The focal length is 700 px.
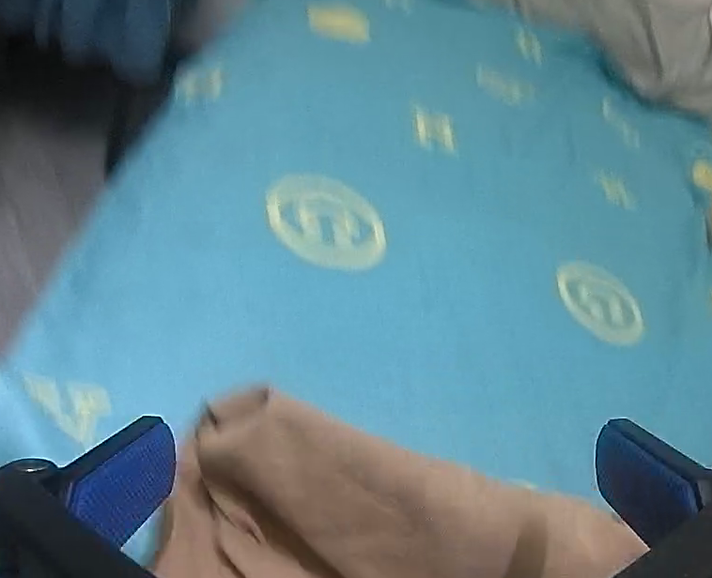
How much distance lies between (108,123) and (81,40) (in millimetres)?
274

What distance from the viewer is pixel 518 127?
0.655m

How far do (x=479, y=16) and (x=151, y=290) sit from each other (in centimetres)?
72.3

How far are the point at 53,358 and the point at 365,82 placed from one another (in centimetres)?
41.3

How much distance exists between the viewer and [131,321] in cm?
31.3

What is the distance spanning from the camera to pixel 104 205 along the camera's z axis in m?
0.399

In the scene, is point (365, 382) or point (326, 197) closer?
point (365, 382)

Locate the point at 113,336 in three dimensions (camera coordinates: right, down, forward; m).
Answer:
(-0.110, 0.022, 0.302)

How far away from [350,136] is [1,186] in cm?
65.2

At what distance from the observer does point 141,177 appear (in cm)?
42.0

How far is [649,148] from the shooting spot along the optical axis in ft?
2.575

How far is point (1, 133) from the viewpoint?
99.8cm

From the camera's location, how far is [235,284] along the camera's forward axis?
0.352 metres

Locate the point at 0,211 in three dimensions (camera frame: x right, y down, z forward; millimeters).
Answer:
(-497, -103, 881)

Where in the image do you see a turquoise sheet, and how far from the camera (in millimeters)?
(427, 317), 386 millimeters

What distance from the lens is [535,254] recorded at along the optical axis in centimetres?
48.3

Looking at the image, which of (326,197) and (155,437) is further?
(326,197)

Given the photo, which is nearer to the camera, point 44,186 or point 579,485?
point 579,485
